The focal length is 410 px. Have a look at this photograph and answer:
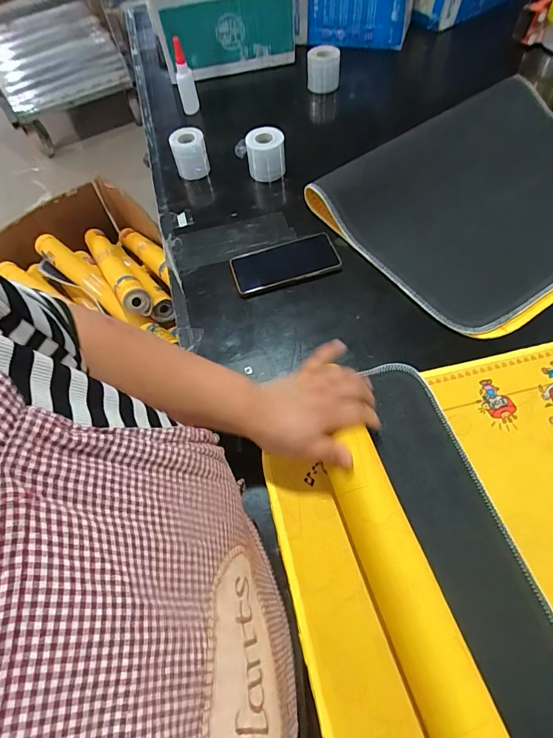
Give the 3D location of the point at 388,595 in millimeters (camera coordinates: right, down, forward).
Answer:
(103, 207, 372)

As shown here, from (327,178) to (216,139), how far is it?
472 mm

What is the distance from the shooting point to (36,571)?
15.6 cm

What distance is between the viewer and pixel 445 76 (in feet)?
3.302

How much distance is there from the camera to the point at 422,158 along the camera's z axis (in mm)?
712

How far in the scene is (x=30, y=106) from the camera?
87.83 inches

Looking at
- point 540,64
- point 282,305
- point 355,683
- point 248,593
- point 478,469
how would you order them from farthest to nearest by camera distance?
point 540,64, point 282,305, point 478,469, point 355,683, point 248,593

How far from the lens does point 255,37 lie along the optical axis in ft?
2.690

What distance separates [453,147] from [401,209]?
0.167 metres

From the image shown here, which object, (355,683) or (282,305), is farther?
(282,305)

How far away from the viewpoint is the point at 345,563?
42.5cm

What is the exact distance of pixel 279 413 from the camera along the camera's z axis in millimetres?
420

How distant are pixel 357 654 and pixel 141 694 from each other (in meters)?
0.287

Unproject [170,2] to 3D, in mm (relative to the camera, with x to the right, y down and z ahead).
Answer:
(-217, -751, 835)

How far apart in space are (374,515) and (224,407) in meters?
0.182

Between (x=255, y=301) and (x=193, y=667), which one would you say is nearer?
(x=193, y=667)

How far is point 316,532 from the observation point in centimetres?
44.5

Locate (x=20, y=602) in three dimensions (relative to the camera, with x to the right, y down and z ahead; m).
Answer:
(-0.093, 0.085, 0.148)

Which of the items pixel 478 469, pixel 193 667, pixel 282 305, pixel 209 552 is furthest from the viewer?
pixel 282 305

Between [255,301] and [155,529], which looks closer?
[155,529]

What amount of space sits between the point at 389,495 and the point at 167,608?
26.5 cm

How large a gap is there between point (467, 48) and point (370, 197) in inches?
25.05

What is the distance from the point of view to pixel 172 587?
0.198 metres
